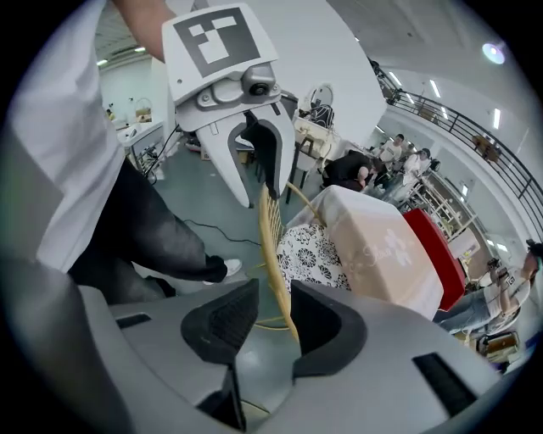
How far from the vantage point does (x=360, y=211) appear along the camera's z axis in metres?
0.440

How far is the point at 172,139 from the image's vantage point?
1.463 metres

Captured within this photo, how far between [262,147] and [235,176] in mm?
60

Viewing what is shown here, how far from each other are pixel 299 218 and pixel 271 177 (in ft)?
1.848

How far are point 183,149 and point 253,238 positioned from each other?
1838mm

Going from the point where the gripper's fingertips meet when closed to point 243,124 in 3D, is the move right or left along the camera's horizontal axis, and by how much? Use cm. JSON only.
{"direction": "left", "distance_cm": 2.3}

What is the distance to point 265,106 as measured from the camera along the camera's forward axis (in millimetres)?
110

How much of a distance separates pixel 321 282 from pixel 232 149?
0.483 m

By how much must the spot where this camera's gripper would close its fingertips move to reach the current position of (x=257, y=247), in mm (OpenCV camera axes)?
(-121, 193, 891)

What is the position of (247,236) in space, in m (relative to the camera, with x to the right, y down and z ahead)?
(-0.216, 0.163, 1.031)

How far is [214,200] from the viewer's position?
116.8 cm

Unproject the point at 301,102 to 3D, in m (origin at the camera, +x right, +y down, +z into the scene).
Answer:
(0.542, -2.213, 1.957)

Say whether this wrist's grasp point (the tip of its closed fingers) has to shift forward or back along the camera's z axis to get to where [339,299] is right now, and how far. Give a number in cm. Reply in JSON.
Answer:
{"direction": "back", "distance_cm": 4.3}

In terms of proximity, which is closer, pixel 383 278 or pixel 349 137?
pixel 383 278

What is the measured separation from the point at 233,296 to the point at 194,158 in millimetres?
2009

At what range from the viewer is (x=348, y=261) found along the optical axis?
1.255 ft

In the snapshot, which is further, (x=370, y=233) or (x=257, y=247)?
(x=257, y=247)

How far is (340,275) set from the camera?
46.0 cm

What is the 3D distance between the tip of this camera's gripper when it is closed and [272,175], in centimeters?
11.1

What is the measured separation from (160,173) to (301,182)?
1847 millimetres

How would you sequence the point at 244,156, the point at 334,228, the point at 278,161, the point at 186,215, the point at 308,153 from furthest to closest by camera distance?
the point at 244,156
the point at 308,153
the point at 186,215
the point at 334,228
the point at 278,161

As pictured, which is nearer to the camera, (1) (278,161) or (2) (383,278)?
(1) (278,161)

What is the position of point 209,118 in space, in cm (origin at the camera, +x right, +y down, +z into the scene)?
(-5.9, -9.0, 9.2)

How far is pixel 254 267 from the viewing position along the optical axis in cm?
88.9

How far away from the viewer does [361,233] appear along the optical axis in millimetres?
354

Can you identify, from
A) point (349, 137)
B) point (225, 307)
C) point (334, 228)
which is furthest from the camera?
point (349, 137)

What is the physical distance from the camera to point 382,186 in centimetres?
247.6
